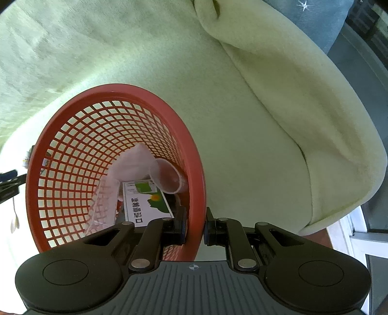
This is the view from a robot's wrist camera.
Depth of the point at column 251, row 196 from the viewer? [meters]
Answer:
About 0.292 meters.
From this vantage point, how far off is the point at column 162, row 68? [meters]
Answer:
About 0.330 meters.
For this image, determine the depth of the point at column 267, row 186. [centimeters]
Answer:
About 29.1 centimeters.
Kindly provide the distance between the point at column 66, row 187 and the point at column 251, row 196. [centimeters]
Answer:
About 28.2 centimeters.
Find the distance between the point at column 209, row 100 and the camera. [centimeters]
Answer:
About 32.4 centimeters.
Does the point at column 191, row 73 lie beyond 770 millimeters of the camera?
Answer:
Nope.
